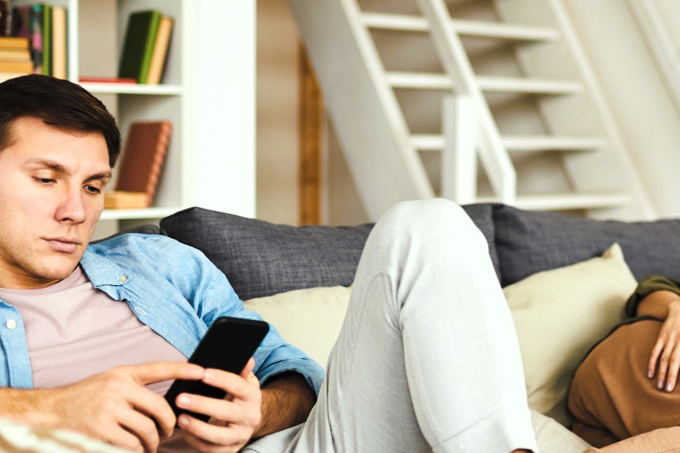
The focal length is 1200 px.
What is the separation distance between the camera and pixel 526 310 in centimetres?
222

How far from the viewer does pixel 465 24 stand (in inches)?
200

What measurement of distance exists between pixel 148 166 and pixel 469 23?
1.84 m

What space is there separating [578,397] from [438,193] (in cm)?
339

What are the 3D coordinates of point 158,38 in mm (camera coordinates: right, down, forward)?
(-549, -575, 3801)

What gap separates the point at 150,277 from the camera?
1.71 meters

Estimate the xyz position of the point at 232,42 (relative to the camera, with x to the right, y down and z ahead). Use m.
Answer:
(-0.34, -0.59, 3.98)

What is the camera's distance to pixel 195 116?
12.7 ft

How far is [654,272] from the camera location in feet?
8.59

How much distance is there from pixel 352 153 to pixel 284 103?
236cm

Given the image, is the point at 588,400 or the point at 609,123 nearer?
the point at 588,400

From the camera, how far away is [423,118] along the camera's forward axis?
6.15m

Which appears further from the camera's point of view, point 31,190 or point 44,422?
point 31,190

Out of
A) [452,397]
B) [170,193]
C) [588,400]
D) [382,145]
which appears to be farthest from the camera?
[382,145]

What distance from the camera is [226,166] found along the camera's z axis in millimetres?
3978

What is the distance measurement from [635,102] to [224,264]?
141 inches

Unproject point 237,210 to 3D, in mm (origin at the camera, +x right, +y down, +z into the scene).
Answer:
(-330, -50, 3990)

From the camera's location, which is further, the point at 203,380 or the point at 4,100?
the point at 4,100

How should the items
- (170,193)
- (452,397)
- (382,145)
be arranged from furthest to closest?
(382,145), (170,193), (452,397)

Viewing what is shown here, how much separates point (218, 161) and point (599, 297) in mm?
1934

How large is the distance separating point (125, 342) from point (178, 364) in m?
0.28

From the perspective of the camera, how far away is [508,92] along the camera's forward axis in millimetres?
5715

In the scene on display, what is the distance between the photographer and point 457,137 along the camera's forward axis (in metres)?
4.21
